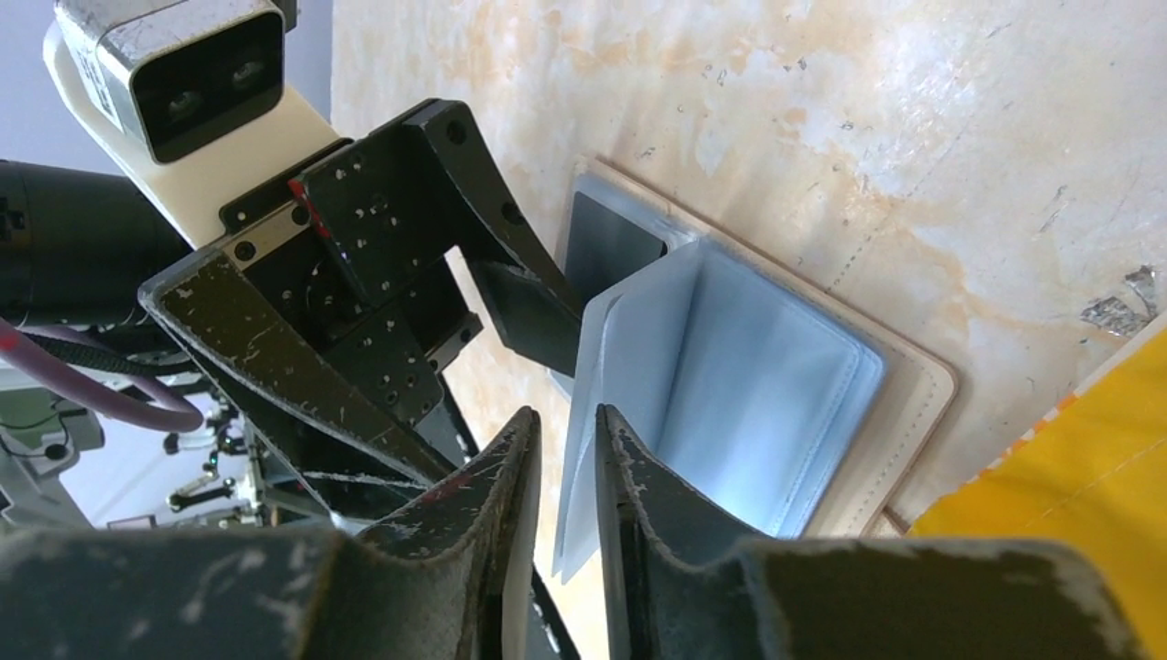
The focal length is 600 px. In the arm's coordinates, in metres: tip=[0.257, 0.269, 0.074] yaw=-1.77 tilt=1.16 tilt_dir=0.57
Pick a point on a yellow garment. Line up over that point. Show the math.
Yellow garment: pixel (1075, 487)
Going straight down, the gripper lands at: (718, 390)
Gap right in the image: about 0.086 m
Gap up in the image: about 0.000 m
Image right, in the arm's axes = (cos(yaw), sin(yaw)) = (cos(-1.77), sin(-1.77)) = (-0.198, -0.980)
Image up, in the arm's axes = (-sin(yaw), cos(yaw)) = (0.980, -0.198)
Move = gap right * image right + gap up * image up = 0.086 * (-0.198, -0.980) + 0.000 * (0.980, -0.198) = (-0.017, -0.084) m
New position = tip + move = (0.257, 0.269) + (-0.017, -0.084) = (0.240, 0.185) m
Length of the move = sqrt((-0.017)^2 + (-0.084)^2) = 0.086 m
Already lined up (within 0.02 m)? 0.086 >= 0.02, so no
